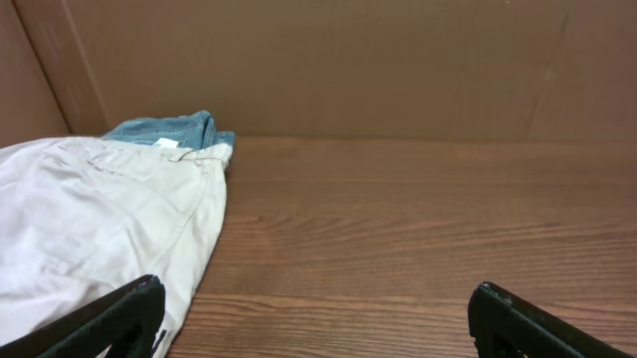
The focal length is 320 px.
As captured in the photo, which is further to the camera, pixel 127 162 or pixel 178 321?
pixel 127 162

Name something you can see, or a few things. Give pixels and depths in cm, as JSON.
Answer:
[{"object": "denim", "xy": [170, 130], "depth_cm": 54.7}, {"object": "shorts", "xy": [91, 229], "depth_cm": 33.2}]

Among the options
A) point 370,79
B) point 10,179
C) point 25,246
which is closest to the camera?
point 25,246

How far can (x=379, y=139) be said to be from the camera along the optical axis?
62.1cm

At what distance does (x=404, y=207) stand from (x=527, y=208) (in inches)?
6.42

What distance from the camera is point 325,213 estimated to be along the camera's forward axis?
0.418 metres

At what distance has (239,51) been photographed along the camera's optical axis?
55.9cm

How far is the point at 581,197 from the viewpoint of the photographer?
45.1 centimetres

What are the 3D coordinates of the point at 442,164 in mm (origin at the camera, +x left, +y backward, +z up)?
(-203, -536, 25)

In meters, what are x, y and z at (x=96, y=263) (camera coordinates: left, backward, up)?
(0.205, -0.293, -0.076)

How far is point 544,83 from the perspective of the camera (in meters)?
0.559

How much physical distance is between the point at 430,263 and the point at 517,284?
83 millimetres

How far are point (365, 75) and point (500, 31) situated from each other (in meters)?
0.225

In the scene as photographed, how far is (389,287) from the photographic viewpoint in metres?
0.313

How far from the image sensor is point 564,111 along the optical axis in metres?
0.582

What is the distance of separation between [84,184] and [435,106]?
0.551 metres

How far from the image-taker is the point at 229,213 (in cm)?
41.7

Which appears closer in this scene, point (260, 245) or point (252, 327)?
point (252, 327)
